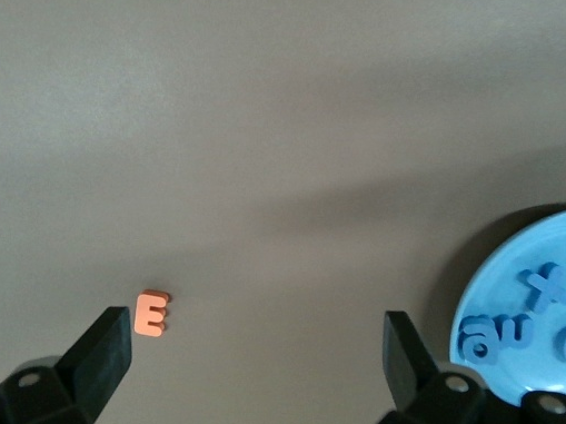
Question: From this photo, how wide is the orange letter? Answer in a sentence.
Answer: The true width of the orange letter is 2.0 centimetres.

